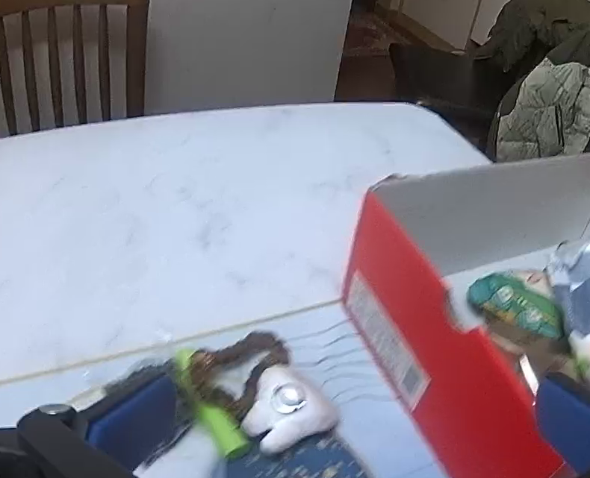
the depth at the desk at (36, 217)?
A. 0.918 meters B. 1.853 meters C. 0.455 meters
C.
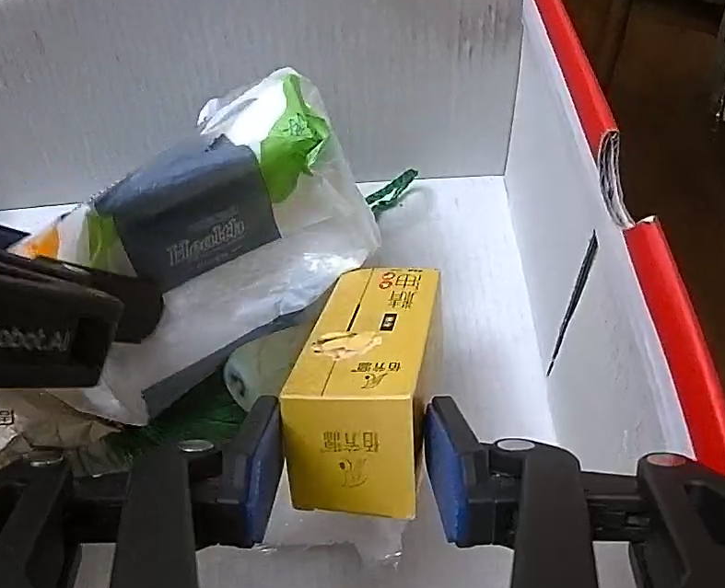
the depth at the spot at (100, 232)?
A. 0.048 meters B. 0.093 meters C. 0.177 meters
C.
